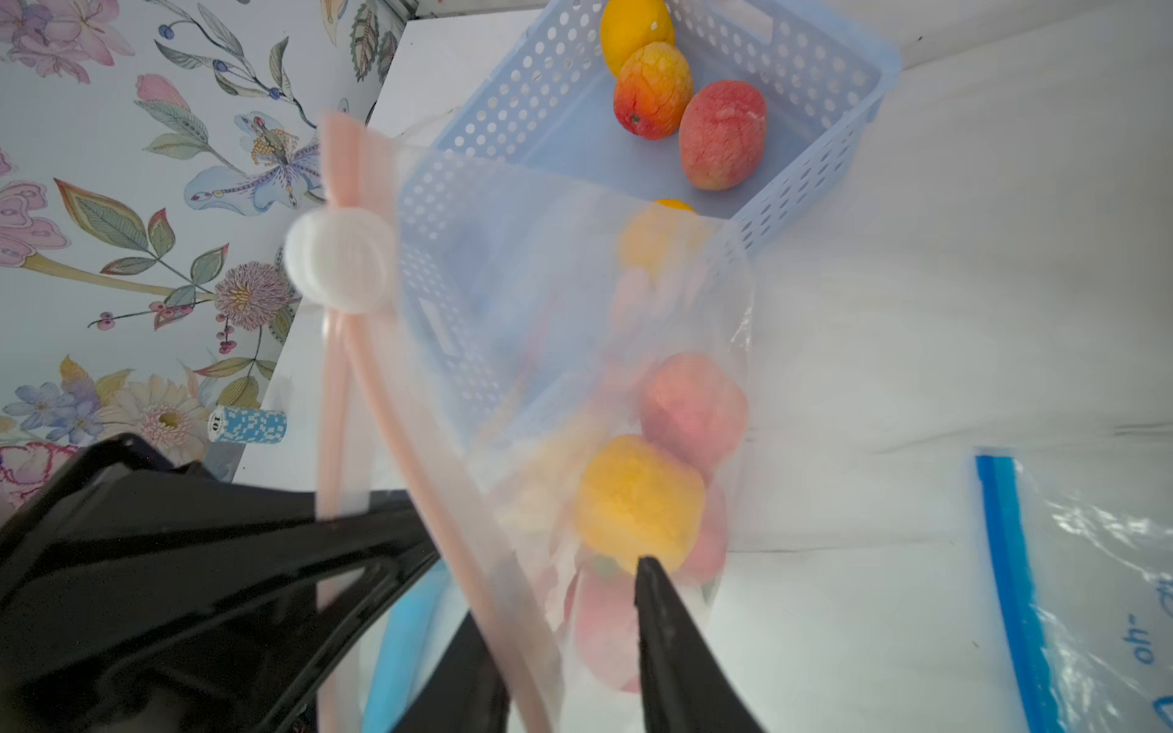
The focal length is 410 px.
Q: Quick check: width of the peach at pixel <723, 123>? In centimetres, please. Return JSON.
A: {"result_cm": 5.7}
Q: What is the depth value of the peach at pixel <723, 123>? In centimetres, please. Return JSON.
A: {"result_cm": 28.1}
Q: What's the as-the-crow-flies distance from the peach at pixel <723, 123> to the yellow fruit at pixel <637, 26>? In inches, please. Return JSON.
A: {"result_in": 4.6}
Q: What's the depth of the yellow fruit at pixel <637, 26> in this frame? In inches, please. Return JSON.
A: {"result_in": 12.8}
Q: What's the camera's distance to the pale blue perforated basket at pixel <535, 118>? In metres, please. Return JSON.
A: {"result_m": 0.396}
